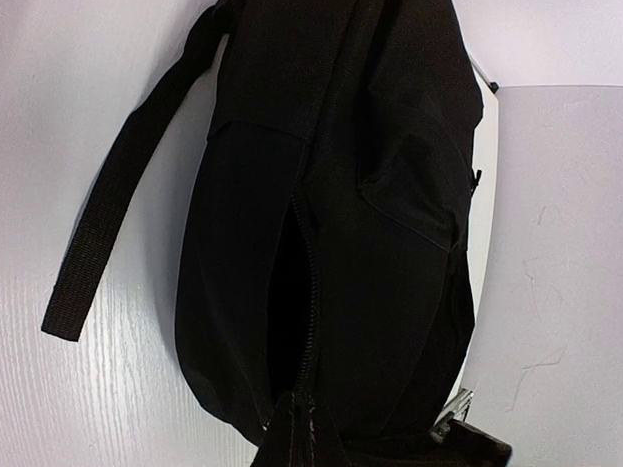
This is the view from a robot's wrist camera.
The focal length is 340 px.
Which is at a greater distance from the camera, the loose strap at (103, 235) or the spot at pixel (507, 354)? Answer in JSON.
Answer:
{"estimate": "spot at pixel (507, 354)"}
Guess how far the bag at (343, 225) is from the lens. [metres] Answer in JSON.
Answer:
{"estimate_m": 0.17}
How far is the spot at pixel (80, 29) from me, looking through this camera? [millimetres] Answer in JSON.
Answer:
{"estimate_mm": 144}
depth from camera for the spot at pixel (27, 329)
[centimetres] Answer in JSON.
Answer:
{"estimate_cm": 15}
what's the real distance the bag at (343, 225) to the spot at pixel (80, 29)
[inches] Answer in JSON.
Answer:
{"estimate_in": 8}
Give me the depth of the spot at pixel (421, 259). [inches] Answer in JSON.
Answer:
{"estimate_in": 8}
